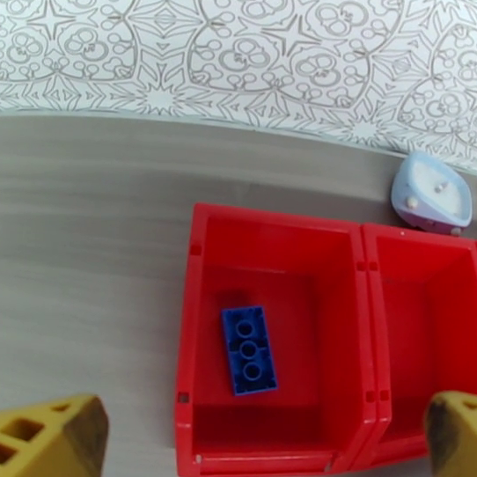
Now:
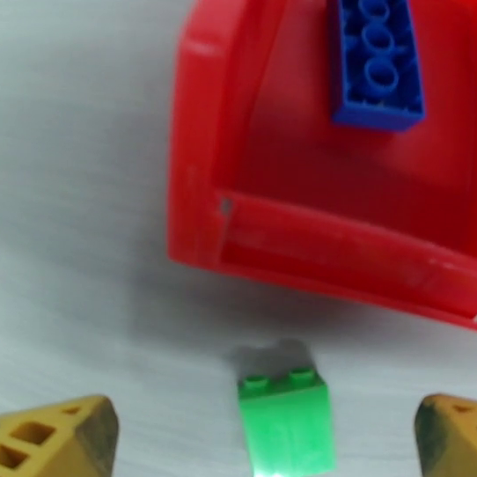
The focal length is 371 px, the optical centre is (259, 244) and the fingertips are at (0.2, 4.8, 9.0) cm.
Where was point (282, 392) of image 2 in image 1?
out of view
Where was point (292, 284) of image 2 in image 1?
out of view
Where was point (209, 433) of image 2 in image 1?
out of view
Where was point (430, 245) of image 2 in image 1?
[286, 452]
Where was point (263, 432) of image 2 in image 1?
out of view
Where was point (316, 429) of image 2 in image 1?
out of view
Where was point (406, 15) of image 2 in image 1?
[263, 326]
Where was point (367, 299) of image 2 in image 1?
[271, 476]
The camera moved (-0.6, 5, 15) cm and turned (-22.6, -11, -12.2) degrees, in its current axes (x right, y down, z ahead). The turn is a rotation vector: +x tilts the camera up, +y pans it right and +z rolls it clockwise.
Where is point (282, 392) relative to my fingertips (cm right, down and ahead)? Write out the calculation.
Same point in image 1: out of view, so can't triangulate
Depth by eye ≈ 11.7 cm
Right of the camera ≈ 0.8 cm
Down from the camera ≈ 5.0 cm
From the fingertips = (right, down, depth) − fingertips = (0.8, 5.0, 11.7) − (0.2, 4.8, 9.0) = (0.6, 0.2, 2.7) cm
Between the fingers? no
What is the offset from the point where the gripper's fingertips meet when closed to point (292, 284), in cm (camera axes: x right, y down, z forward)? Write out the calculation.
Same point in image 1: out of view, so can't triangulate
Depth by eye ≈ 10.4 cm
Right of the camera = (x − centre x) × depth / focal length = (292 − 259) × 10.4 / 371 = 0.9 cm
Down from the camera = (y − centre y) × depth / focal length = (284 − 244) × 10.4 / 371 = 1.1 cm
From the fingertips = (right, down, depth) − fingertips = (0.9, 1.1, 10.4) − (0.2, 4.8, 9.0) = (0.7, -3.7, 1.4) cm
Between the fingers? no
